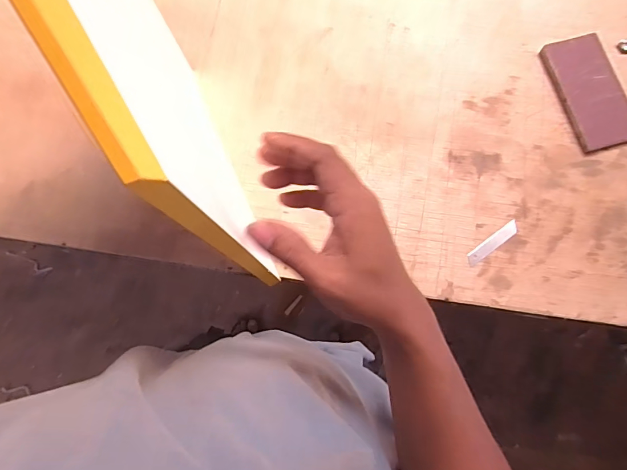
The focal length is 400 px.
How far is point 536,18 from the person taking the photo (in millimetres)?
669

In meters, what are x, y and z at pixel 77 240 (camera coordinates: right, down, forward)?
(-0.360, 0.009, 0.632)

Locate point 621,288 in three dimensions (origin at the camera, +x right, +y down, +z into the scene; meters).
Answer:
(0.439, 0.076, 0.551)

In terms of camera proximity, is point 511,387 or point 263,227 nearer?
point 263,227

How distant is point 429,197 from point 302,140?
1.240 feet

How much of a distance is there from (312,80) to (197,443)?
0.580 m

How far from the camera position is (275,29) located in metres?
0.702

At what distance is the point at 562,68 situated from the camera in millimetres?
631

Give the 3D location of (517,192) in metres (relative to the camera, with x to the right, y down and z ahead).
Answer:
(0.311, -0.065, 0.598)

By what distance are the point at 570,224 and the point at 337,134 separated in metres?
0.379

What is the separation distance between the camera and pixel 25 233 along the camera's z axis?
2.134ft

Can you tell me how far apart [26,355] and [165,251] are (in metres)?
1.209

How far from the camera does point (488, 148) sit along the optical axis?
0.621 metres

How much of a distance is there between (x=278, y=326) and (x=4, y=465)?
1.204 metres

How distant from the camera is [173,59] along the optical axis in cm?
61.6

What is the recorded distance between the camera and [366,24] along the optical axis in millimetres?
690

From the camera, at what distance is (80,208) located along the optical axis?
0.639 m

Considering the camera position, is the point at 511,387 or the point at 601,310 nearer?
the point at 601,310

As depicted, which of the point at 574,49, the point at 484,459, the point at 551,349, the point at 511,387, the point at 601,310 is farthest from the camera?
the point at 551,349

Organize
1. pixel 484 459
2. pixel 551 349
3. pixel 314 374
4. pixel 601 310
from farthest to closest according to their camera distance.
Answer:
pixel 551 349, pixel 601 310, pixel 314 374, pixel 484 459

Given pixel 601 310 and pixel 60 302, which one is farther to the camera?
pixel 60 302

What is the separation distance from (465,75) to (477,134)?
0.105 meters

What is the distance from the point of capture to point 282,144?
0.899ft
